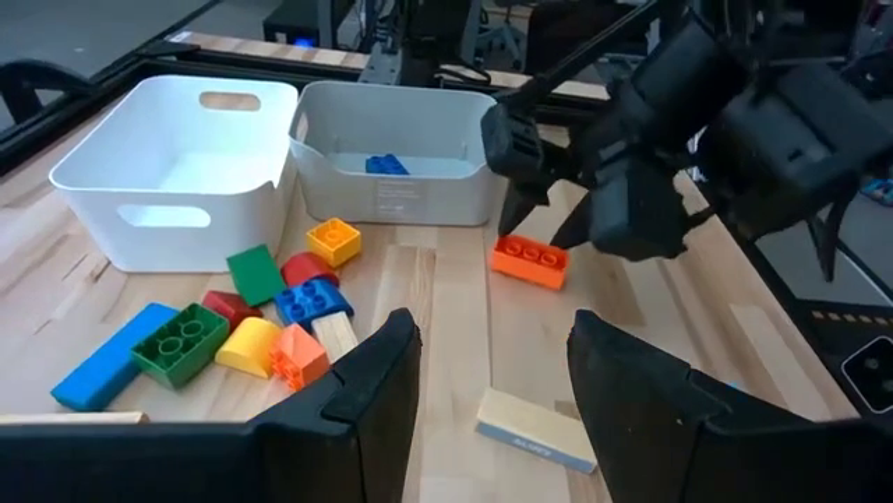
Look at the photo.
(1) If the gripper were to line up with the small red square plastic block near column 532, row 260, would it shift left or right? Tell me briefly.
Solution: From what I can see, right.
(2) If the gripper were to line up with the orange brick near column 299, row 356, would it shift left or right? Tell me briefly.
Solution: From what I can see, left.
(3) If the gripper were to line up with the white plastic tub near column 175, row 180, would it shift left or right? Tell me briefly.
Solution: From what I can see, left.
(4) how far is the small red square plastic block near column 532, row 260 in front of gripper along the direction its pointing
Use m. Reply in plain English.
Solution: The small red square plastic block near column 532, row 260: 0.260 meters.
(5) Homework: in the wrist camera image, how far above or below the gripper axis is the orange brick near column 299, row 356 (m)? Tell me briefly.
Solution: Target offset 0.096 meters down.
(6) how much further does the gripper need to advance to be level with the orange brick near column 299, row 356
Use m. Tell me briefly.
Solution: Estimated 0.141 meters.
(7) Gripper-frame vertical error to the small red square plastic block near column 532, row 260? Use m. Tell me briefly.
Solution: Move the gripper 0.078 meters down.
